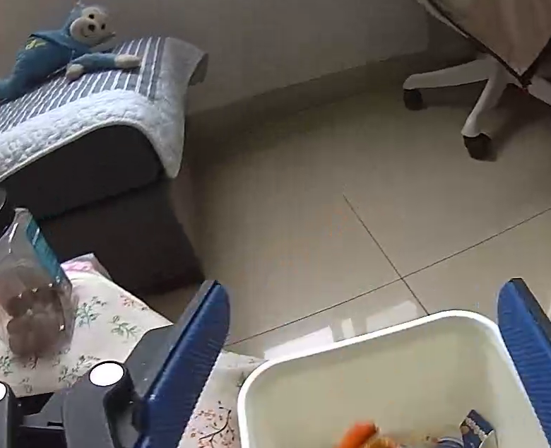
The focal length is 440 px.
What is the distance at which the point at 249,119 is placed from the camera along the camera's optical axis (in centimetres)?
131.4

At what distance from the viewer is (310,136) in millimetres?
1191

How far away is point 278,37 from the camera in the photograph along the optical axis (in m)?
1.19

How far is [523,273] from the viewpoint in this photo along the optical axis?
2.175 feet

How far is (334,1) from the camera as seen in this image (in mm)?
1155

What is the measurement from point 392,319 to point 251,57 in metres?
0.87

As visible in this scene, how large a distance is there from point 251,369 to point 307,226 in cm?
50.3

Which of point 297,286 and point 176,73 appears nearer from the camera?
point 297,286

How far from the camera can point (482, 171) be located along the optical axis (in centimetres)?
89.6

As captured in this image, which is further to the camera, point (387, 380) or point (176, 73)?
point (176, 73)

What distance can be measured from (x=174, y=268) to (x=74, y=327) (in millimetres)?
357

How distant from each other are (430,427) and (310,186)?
65.7cm

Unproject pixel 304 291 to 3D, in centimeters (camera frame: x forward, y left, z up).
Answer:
(77.3, -4.9, -12.0)

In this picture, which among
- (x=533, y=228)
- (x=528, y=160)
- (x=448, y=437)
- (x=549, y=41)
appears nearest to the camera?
(x=448, y=437)

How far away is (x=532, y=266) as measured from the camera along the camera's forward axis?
66.7 centimetres

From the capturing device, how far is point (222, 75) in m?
1.22

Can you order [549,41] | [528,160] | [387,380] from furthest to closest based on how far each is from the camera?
[528,160]
[549,41]
[387,380]

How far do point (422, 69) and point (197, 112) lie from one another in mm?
743

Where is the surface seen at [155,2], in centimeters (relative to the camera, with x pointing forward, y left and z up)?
(105.2, 35.5, 58.2)

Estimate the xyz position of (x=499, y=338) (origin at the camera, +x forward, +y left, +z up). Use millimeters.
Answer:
(311, -175, -98)

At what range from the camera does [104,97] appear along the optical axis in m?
0.64

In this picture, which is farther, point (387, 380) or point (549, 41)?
point (549, 41)

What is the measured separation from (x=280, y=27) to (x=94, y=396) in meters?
1.25
